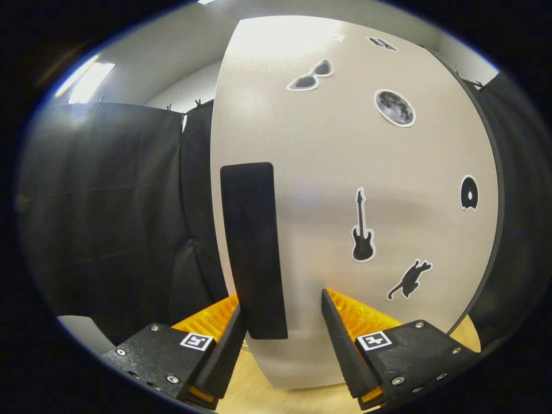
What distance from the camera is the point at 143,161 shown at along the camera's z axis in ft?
2.733

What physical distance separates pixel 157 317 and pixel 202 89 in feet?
5.738

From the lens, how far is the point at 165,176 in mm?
936

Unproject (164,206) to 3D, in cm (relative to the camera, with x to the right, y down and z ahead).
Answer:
(-61.8, -1.2, 91.8)

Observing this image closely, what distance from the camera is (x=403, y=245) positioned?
0.418 ft

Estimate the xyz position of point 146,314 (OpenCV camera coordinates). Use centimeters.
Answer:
(-74.7, 67.5, 68.9)

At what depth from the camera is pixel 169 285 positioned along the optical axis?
849 mm

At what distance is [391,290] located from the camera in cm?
13.0

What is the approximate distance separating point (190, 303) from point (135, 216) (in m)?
0.642

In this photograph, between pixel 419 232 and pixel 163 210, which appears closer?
pixel 419 232

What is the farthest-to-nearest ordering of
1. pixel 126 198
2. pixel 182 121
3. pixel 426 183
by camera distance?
1. pixel 182 121
2. pixel 126 198
3. pixel 426 183

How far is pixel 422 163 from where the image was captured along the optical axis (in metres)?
0.119

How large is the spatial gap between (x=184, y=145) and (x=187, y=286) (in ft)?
3.108

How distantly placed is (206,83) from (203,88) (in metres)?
0.055

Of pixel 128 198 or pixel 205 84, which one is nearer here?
pixel 128 198

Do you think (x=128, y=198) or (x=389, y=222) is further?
(x=128, y=198)

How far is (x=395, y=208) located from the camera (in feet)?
0.418

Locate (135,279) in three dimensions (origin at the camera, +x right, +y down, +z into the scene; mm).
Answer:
(-771, 435, 735)

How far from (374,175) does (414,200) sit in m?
0.043

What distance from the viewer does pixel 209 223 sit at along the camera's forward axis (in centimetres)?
91.5

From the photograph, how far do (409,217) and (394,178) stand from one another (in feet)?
0.127

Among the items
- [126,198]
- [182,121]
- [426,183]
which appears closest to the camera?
[426,183]

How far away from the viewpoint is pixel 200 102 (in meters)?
1.045
